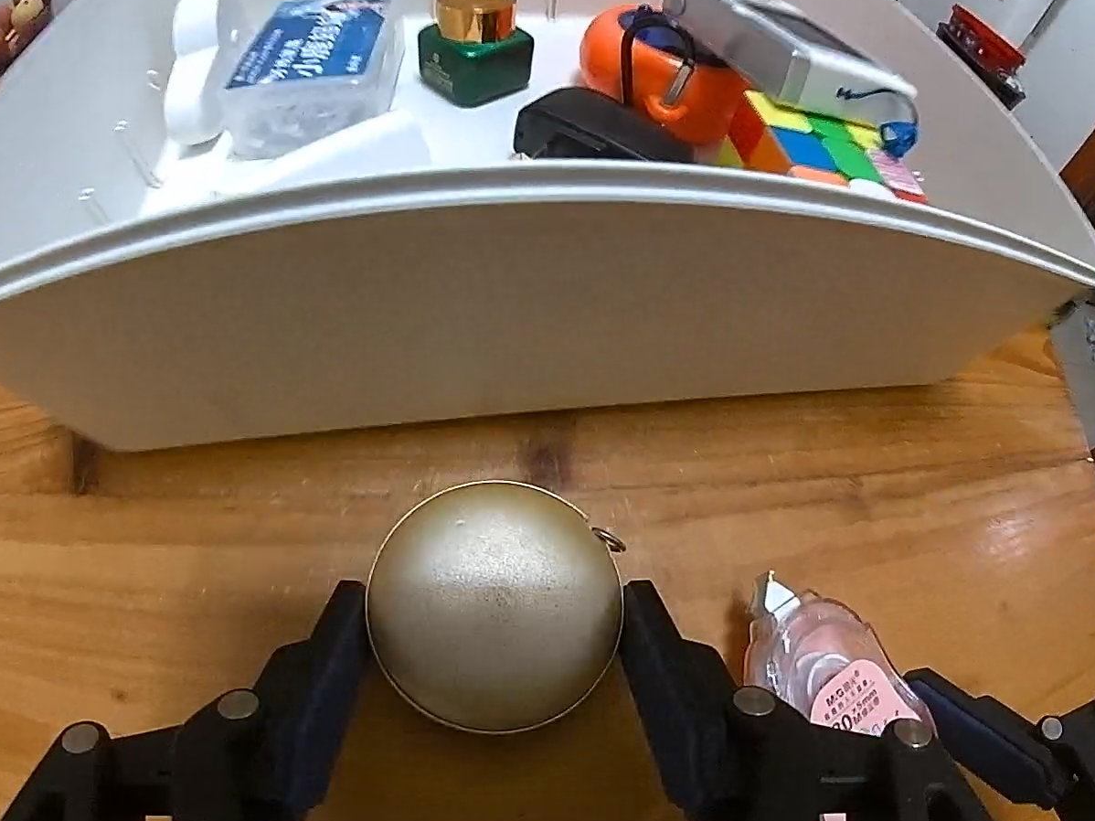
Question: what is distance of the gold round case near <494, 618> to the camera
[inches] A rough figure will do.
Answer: 4

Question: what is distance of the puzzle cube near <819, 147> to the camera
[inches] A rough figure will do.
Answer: 5

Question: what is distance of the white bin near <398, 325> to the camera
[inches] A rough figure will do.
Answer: 4

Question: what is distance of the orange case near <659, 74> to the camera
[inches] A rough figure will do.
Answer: 6

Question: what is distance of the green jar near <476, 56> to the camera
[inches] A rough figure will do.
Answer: 7

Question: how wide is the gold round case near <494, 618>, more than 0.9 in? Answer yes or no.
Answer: yes

